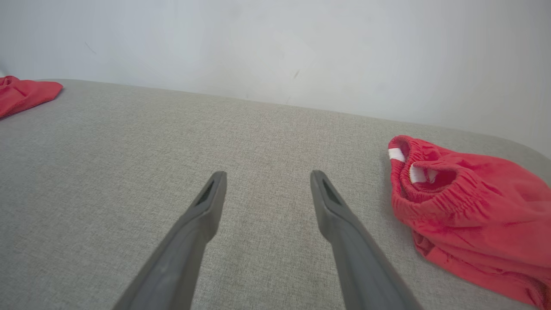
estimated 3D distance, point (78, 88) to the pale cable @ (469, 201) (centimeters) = no pale cable visible
